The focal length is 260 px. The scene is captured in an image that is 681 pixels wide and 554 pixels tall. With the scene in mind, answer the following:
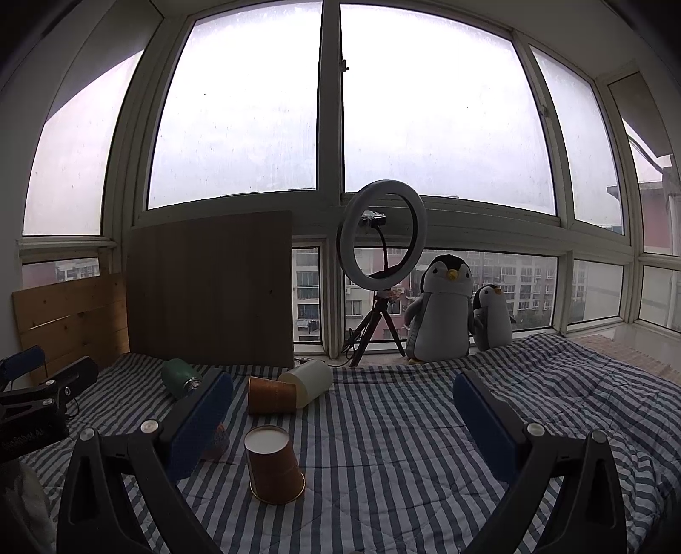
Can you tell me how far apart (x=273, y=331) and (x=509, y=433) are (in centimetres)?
62.2

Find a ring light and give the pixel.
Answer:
(383, 238)

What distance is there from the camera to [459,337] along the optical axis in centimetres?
65.0

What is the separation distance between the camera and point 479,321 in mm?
684

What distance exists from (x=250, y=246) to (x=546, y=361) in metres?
0.830

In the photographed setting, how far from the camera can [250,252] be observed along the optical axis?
634 mm

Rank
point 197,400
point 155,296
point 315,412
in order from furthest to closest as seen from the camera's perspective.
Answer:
point 155,296
point 315,412
point 197,400

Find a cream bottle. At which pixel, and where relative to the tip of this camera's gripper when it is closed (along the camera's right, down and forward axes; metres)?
(308, 380), offset (-0.061, 0.121, 0.330)

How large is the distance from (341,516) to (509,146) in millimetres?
1119

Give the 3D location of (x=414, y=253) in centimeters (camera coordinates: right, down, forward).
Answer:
(18.4, -10.3, 63.8)

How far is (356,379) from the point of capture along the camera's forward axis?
1.854 ft

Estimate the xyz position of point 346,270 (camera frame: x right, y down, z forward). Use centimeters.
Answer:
(1.0, -4.9, 54.3)

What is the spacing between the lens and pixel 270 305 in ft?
2.101

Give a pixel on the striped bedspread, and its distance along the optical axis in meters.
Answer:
(405, 447), 0.342 meters

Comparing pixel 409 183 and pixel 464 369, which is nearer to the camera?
pixel 464 369

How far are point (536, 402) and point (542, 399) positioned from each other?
0.078 feet

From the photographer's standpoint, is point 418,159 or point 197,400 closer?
point 197,400

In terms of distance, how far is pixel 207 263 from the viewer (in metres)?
0.628

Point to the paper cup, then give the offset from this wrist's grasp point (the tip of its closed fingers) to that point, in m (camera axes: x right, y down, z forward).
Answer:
[274, 466], offset (-0.073, 0.148, 0.102)

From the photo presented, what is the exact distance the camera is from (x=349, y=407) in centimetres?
46.1

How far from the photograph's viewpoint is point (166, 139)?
0.629 m
